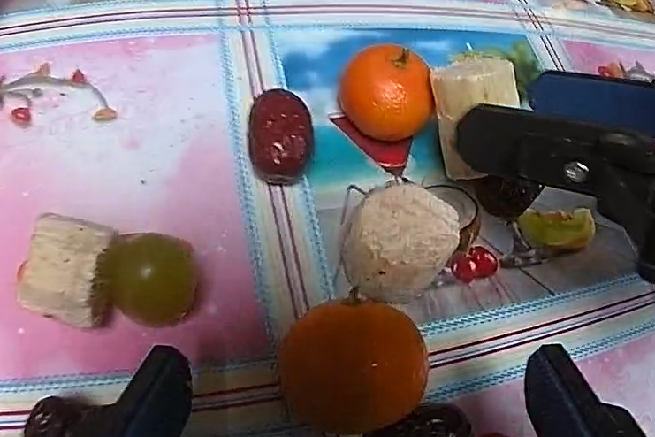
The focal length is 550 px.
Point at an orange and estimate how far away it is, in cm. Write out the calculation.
Position in the image: (385, 93)
Edge pixels: (386, 44), (386, 141)
Size in pixels = 141 - 44 = 97 px
Actual size ≈ 3.3 cm
Depth = focal length * actual size / size in pixels = 550 * 3.3 / 97 = 18.7 cm
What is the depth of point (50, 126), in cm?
16.4
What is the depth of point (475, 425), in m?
0.149
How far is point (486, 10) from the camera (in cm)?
25.3
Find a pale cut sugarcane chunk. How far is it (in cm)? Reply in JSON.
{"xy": [62, 285], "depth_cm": 11.9}
